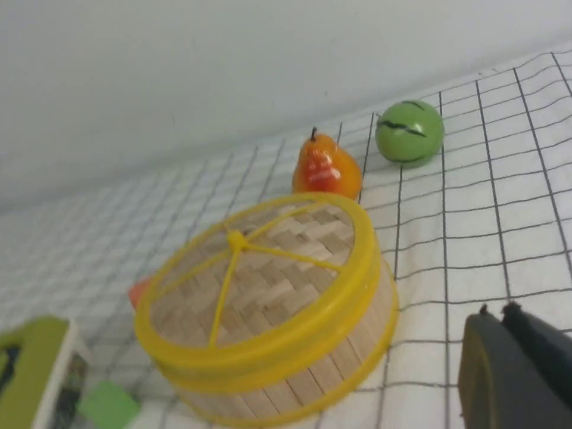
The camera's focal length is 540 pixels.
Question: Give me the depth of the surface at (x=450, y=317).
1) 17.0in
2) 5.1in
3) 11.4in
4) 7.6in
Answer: 1

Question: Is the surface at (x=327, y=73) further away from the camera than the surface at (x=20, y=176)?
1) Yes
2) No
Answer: 2

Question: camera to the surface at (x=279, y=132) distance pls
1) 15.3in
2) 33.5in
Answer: 2

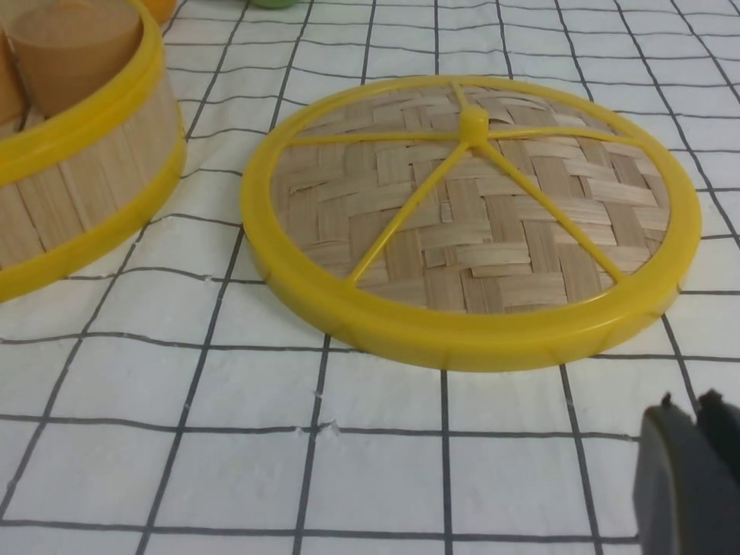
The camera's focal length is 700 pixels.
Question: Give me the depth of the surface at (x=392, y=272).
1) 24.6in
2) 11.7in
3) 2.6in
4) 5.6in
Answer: 2

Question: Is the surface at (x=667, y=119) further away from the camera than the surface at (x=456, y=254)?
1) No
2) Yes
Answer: 2

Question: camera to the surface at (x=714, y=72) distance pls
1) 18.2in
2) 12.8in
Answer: 1

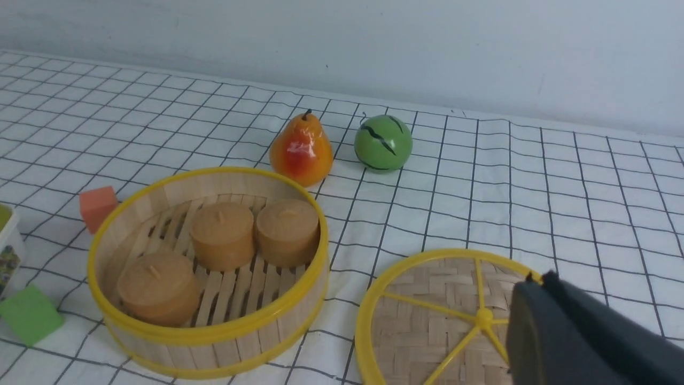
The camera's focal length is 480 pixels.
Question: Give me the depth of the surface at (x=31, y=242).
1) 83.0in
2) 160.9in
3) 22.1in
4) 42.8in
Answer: 3

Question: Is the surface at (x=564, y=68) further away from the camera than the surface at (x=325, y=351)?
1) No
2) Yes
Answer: 2

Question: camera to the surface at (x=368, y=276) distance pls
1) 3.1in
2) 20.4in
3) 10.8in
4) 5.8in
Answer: 2

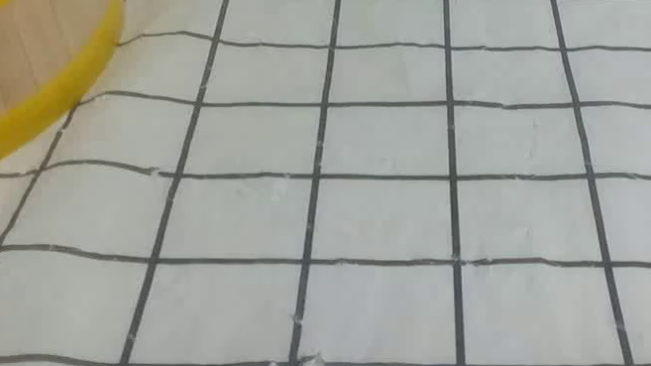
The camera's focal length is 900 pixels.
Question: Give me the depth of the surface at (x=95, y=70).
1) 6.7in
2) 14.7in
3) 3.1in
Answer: 2

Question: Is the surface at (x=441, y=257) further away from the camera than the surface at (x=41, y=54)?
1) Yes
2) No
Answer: 2

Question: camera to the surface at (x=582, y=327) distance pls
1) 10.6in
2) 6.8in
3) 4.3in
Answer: 1

